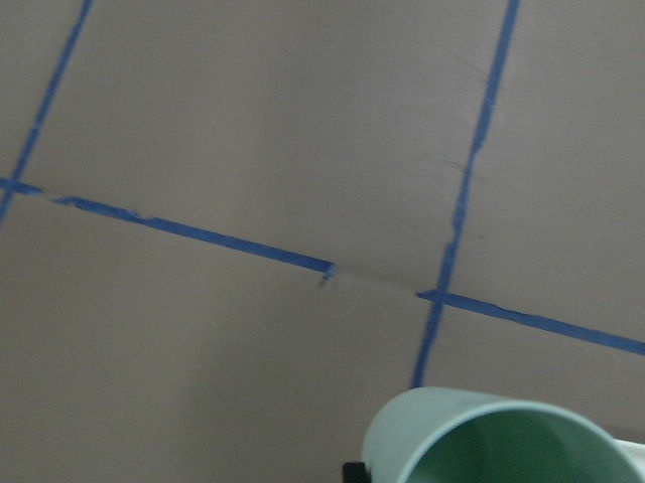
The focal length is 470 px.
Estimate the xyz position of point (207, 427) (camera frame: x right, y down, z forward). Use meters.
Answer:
(-0.094, 0.151, 0.375)

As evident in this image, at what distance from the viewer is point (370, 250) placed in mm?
394

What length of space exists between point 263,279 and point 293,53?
0.695 feet

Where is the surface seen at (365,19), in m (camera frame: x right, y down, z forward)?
(0.039, -0.206, 0.435)

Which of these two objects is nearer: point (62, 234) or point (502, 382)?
point (502, 382)

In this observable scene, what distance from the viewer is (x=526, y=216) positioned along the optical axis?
0.390 meters

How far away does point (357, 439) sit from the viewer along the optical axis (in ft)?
1.201

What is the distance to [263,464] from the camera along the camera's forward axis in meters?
0.367

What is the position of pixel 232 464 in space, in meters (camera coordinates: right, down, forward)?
(-0.072, 0.178, 0.369)

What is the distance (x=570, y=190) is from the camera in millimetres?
392

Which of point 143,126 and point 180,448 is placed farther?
point 143,126

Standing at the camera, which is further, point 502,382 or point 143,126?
point 143,126

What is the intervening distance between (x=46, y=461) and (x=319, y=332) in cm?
24.6

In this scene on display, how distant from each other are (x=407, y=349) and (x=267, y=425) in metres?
0.128

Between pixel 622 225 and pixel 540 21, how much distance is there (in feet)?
0.649

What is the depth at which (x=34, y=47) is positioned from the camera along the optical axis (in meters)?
0.455

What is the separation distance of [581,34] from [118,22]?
0.434 meters

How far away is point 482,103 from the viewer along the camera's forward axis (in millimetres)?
412

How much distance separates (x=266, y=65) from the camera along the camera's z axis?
17.05 inches

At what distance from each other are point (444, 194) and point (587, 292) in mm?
138

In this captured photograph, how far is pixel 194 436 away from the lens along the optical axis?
1.229 ft
